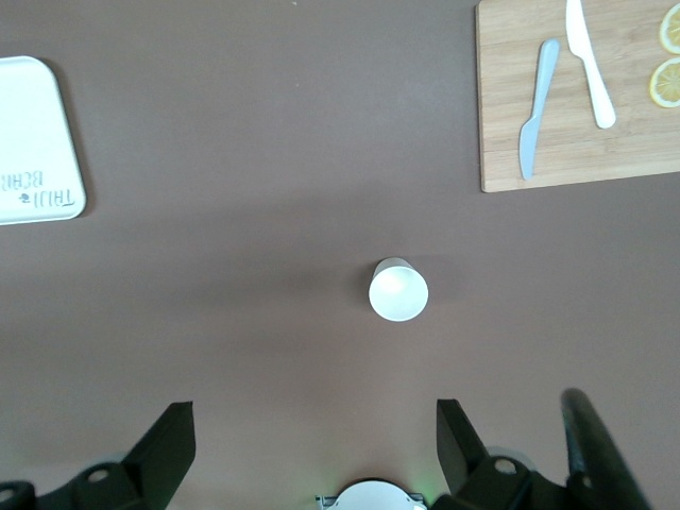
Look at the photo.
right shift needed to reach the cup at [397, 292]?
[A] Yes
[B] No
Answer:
[A] Yes
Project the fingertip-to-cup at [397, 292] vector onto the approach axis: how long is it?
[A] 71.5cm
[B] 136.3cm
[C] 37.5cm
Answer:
[C] 37.5cm
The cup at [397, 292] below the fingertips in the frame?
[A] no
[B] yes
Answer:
[A] no
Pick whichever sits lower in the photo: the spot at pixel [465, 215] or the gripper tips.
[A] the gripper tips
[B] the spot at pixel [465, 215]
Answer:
[A] the gripper tips
